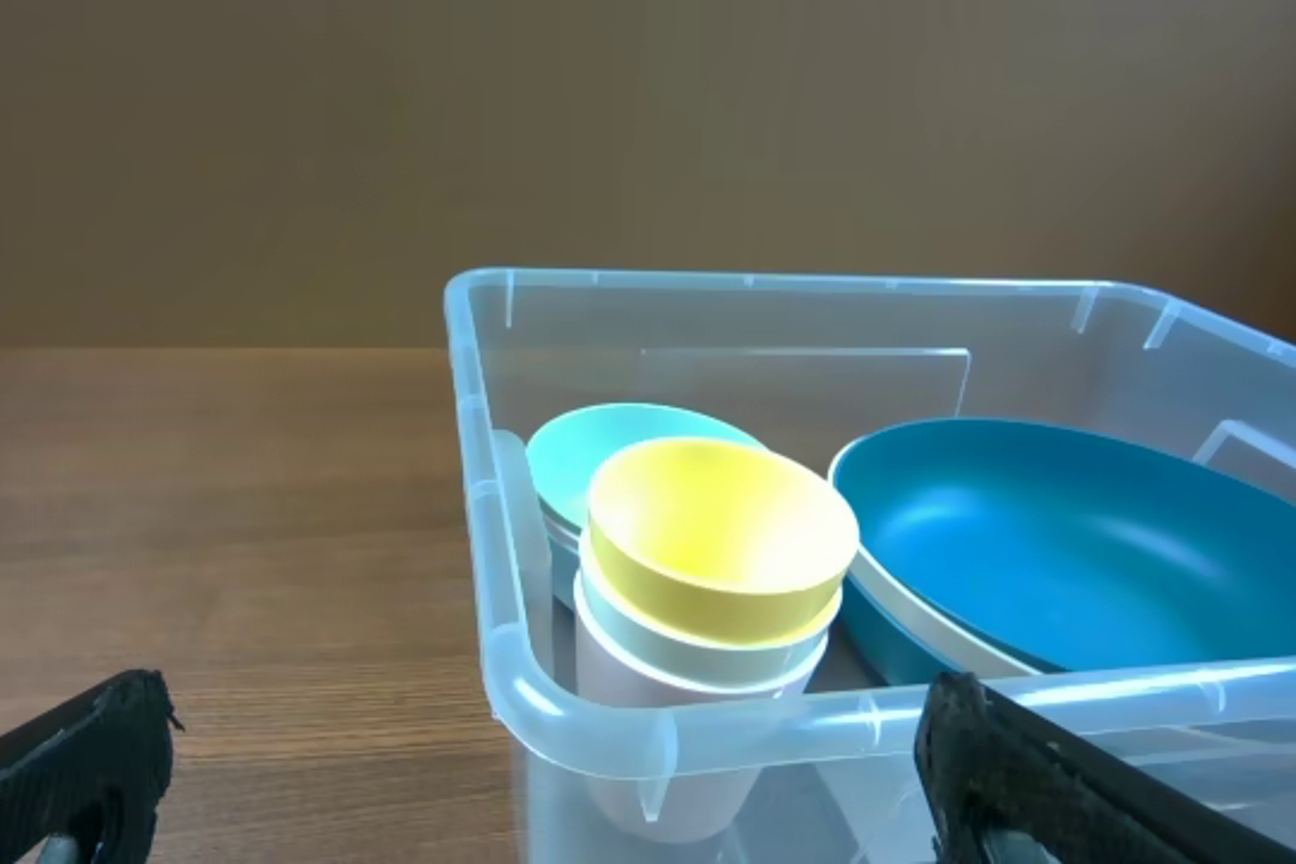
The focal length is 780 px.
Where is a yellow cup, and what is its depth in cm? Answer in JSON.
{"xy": [721, 526], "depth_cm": 23.5}
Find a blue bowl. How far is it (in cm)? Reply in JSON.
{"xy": [1105, 555], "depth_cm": 36.2}
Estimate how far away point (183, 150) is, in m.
0.518
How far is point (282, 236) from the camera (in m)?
0.557
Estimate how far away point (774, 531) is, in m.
0.225
